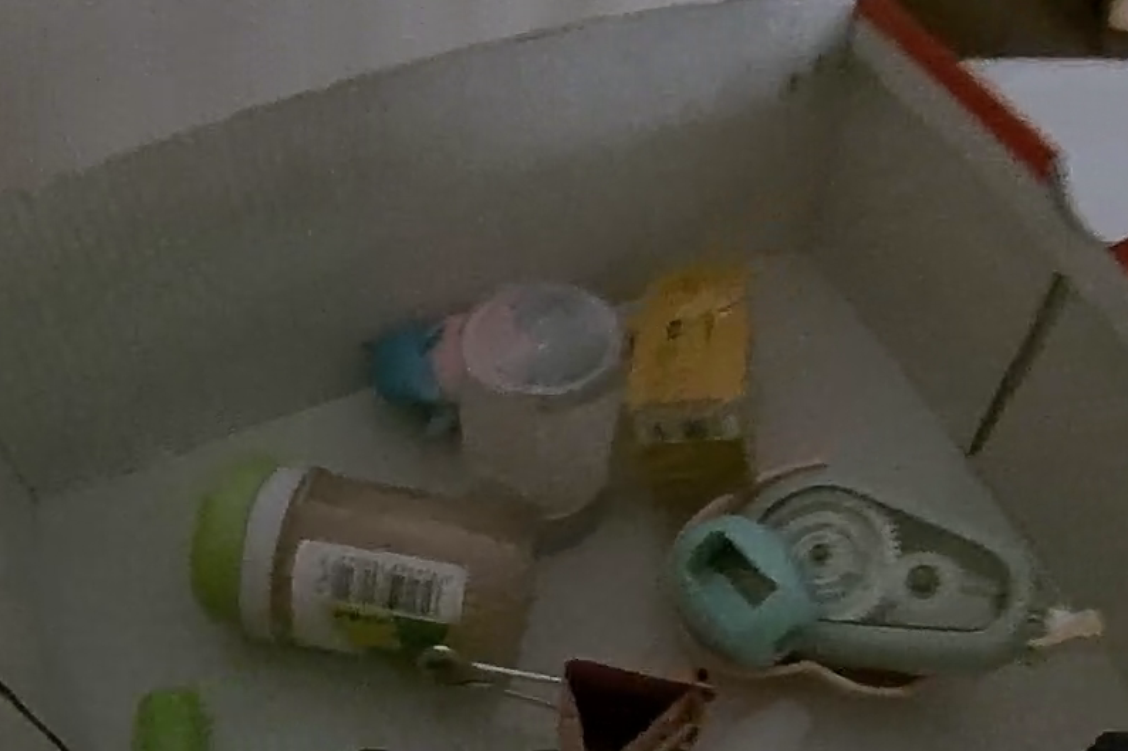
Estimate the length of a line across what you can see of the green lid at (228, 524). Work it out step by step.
Real size ≈ 3.7 cm
Edges: (205, 611), (246, 460)
Size in pixels = sqrt((246 - 205)^2 + (611 - 460)^2) = 156 px
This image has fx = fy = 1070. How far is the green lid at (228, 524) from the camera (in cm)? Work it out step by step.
Depth = focal length * real size / size in pixels = 1070 * 3.7 / 156 = 25.4 cm
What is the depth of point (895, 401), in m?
0.307
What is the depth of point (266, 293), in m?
0.273
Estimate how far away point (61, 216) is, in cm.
22.9
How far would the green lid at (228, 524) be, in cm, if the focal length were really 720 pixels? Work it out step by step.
Depth = focal length * real size / size in pixels = 720 * 3.7 / 156 = 17.1 cm
